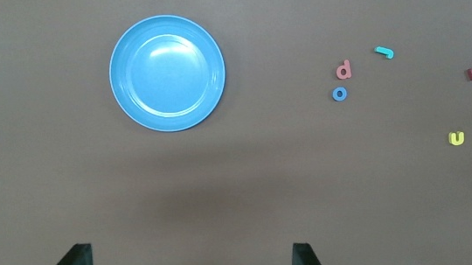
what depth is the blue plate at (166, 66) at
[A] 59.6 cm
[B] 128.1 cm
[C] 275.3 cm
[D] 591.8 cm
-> A
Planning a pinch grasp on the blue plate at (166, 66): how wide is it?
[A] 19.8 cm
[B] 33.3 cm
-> A
